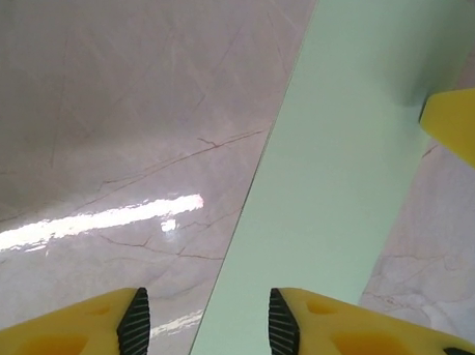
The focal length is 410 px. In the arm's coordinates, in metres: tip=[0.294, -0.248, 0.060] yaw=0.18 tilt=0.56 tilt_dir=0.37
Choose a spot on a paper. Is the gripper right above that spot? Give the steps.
Paper: at (391, 34)
Going straight down, the gripper lands at: (134, 227)
Gap right in the picture ≈ 0.109 m
Gap up in the picture ≈ 0.054 m
Picture right, in the arm's axes = (cos(yaw), sin(yaw)) = (cos(0.18), sin(0.18)) = (0.984, 0.179)
Picture up, in the arm's axes = (-sin(yaw), cos(yaw)) = (-0.179, 0.984)
Move = gap right × picture right + gap up × picture up = 0.109 × (0.984, 0.179) + 0.054 × (-0.179, 0.984) = (0.098, 0.073) m
Target = tip + move = (0.294, -0.248) + (0.098, 0.073) = (0.392, -0.175) m
Distance to move = √(0.098² + 0.073²) = 0.122 m
Lined up (within 0.02 m)? 0.122 ≥ 0.02, so no
